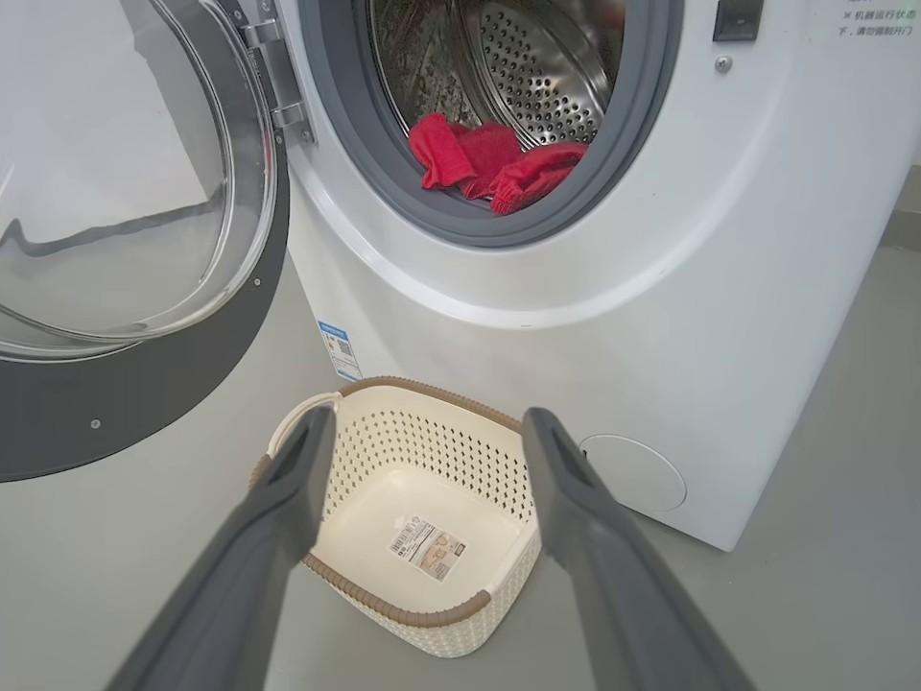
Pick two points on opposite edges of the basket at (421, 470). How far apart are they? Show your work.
Real span ≈ 22.4 cm
Endpoints: (345, 598), (465, 398)
Span in the image = √((465 - 345)² + (598 - 398)²) = 233 px
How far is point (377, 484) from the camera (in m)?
0.595
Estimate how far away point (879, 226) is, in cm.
22.8
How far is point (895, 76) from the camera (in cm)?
19.5
